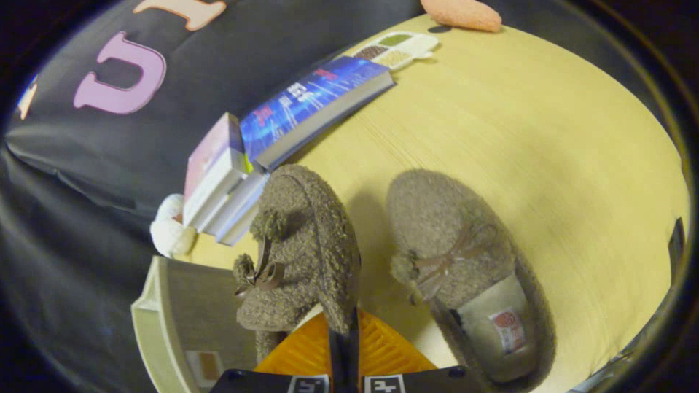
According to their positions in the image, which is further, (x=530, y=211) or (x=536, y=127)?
(x=536, y=127)

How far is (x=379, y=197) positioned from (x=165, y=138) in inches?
28.27

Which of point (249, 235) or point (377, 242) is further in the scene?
point (249, 235)

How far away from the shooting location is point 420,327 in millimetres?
182

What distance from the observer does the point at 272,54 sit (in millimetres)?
538

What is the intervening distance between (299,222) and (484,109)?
267 mm

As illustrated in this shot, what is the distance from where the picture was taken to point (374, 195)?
0.889 ft

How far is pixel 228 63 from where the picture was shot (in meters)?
0.502

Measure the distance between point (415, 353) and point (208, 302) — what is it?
0.188 metres

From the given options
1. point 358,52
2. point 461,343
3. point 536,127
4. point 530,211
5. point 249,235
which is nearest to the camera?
point 461,343

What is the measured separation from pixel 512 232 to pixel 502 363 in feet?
0.446

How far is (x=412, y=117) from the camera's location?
29.4cm

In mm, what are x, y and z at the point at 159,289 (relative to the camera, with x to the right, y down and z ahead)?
(-158, 82, 136)

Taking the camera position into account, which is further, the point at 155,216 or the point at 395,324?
the point at 155,216

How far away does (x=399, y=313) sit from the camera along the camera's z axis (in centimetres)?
19.8

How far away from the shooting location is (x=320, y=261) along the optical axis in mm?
123

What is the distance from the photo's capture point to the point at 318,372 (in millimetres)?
68

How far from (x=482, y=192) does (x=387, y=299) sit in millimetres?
152

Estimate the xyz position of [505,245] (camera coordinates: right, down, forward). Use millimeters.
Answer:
(99, 32, 125)

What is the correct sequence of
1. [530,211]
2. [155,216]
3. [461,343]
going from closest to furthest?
[461,343], [530,211], [155,216]

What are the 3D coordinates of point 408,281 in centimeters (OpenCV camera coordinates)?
(4.1, 6.5, 15.0)

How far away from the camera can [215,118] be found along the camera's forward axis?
61.8cm

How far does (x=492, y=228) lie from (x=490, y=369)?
0.144 meters
